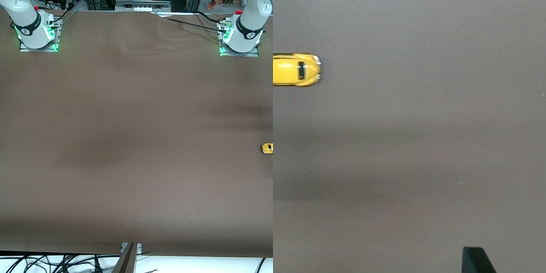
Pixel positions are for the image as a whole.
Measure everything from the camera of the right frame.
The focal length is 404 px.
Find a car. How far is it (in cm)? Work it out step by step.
Position in the image: (282, 71)
Edge pixels: (282, 54), (282, 85)
Apparent span = 85 - 54 = 31 px
True span ~ 4.3 cm
Distance from the camera = focal length * true span / apparent span = 404 * 4.3 / 31 = 56.0 cm
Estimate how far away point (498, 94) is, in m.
0.599
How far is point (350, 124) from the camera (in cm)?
60.8
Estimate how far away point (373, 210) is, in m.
0.632
